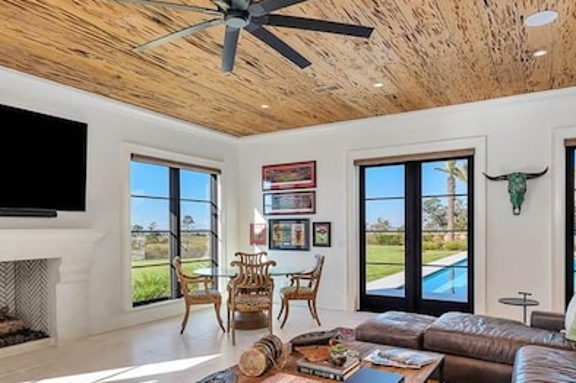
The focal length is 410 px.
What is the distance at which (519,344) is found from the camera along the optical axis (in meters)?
2.77

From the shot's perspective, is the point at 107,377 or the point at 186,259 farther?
the point at 186,259

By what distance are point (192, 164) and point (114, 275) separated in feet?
6.32

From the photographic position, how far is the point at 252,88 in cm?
458

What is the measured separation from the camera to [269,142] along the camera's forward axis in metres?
6.77

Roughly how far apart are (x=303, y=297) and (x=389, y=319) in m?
1.74

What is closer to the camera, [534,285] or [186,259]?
[534,285]

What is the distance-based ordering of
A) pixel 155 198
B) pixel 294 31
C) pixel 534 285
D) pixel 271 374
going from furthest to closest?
pixel 155 198
pixel 534 285
pixel 294 31
pixel 271 374

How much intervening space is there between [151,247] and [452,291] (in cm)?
406

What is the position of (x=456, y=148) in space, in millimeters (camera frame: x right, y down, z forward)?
(2152, -528, 5231)

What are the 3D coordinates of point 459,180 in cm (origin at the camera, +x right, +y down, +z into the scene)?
(223, -12, 529)

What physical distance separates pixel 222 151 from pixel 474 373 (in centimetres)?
500

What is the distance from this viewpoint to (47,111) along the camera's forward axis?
4589 mm

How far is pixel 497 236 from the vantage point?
191 inches

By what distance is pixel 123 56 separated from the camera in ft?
12.6

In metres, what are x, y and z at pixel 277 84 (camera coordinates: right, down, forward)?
(-0.10, -1.09, 4.44)

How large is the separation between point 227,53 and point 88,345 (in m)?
3.39

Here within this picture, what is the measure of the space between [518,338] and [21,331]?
4.87 m

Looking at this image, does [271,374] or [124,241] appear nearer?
[271,374]

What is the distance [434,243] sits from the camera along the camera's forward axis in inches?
211

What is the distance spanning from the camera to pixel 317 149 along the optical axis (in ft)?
20.7

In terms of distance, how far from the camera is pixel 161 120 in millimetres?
5744

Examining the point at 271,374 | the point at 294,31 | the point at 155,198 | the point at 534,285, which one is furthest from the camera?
the point at 155,198
